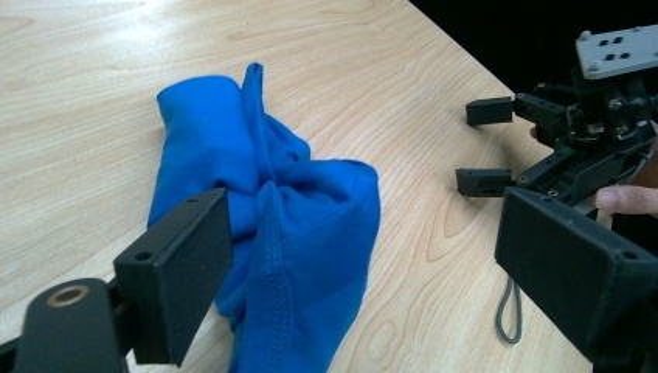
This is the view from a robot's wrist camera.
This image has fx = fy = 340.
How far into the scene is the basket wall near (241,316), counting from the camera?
not in view

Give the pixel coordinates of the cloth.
(264,210)

